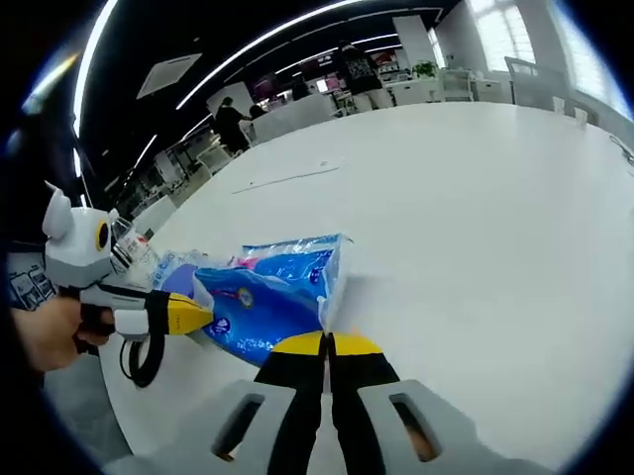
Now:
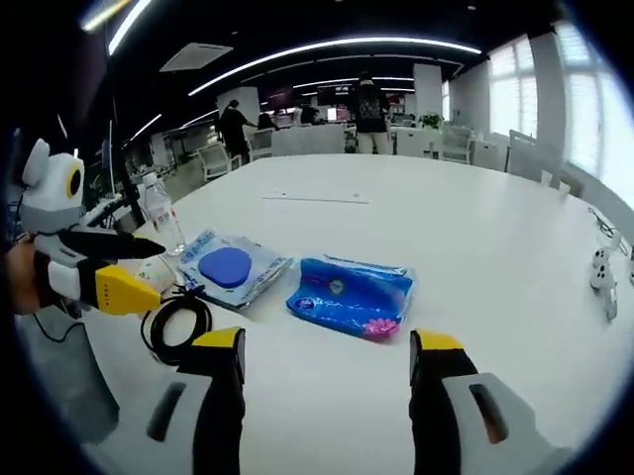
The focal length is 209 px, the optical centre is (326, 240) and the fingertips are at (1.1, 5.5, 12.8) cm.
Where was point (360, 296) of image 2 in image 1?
[272, 304]
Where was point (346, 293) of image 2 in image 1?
[257, 303]
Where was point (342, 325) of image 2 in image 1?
[247, 350]
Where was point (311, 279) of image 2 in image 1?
[221, 292]
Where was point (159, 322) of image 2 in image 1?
[134, 351]
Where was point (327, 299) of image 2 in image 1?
[242, 314]
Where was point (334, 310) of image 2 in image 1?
[251, 327]
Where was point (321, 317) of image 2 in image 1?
[237, 342]
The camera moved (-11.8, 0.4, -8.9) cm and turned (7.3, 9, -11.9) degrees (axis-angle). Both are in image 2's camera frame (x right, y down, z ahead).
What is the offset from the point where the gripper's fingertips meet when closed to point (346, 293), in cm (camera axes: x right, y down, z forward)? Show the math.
Same point in image 1: (257, 303)
Lens distortion: small
Without the rotation = (257, 303) rotated by (-7.3, -9, 11.9) degrees = (198, 318)
Disparity in x = 198 − 346 = -148 px
Pixels from centre = 198 − 326 = -128 px
Depth = (focal length × move right − pixels from centre × move ahead) ÷ disparity = (209 × (-11.8) − (-128) × (-8.9)) ÷ (-148) = (-2466.2 − 1139.2) ÷ (-148) = -3605.4 ÷ (-148) = 24.4 cm
Right of the camera = (x − centre x) × depth ÷ focal length = (346 − 326) × 24.4 ÷ 209 = 2.3 cm
Down from the camera = (y − centre y) × depth ÷ focal length = (293 − 240) × 24.4 ÷ 209 = 6.2 cm
From the fingertips = (right, down, depth) − fingertips = (2.3, 6.2, 24.4) − (1.1, 5.5, 12.8) = (1.2, 0.7, 11.6) cm
Would the fingertips close on that exact spot? no
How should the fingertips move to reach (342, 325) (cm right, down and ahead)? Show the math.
Same point in image 1: (247, 350)
Lens distortion: too large to triangulate
Depth ≈ 20.4 cm
Right of the camera ≈ 1.6 cm
Down from the camera ≈ 8.8 cm
From the fingertips = (right, down, depth) − fingertips = (1.6, 8.8, 20.4) − (1.1, 5.5, 12.8) = (0.5, 3.3, 7.6) cm
Would the fingertips close on that exact spot? no
